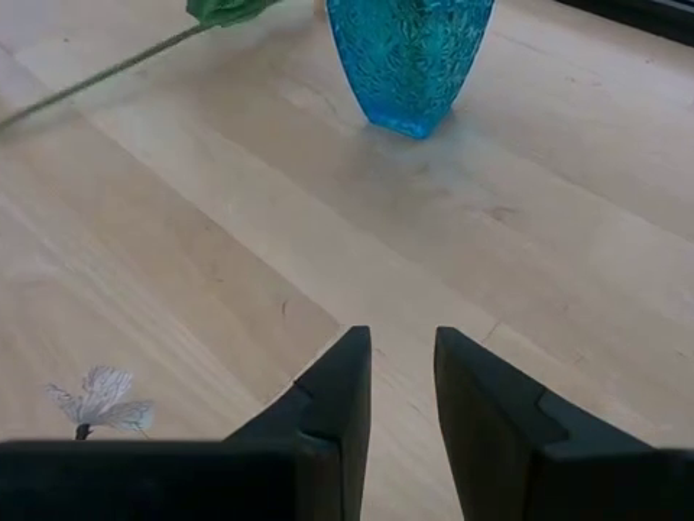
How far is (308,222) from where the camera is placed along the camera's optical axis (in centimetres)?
24.6

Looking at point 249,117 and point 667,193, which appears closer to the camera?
point 667,193

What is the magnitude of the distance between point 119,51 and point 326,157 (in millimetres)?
203

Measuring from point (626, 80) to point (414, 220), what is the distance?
178 millimetres

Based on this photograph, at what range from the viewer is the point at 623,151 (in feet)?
0.836

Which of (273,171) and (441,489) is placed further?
(273,171)

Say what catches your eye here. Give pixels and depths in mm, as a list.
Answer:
- teal-blue vase [407,58]: 224 mm
- stem [57,94]: 329 mm

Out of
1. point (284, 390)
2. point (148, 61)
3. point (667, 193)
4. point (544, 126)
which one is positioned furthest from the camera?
point (148, 61)

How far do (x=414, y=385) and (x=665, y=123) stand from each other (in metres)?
0.218

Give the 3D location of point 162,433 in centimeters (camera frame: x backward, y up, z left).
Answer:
(-19.1, -7.1, 7.5)

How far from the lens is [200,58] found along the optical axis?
13.35 inches

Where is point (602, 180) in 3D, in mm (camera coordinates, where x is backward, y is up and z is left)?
(-244, 43, -137)

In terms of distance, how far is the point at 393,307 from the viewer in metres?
0.214

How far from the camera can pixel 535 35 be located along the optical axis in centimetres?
32.4

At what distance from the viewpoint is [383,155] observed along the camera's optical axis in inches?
10.58

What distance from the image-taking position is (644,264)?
21.5cm

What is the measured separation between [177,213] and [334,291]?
0.102m

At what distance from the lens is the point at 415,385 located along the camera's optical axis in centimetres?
19.3
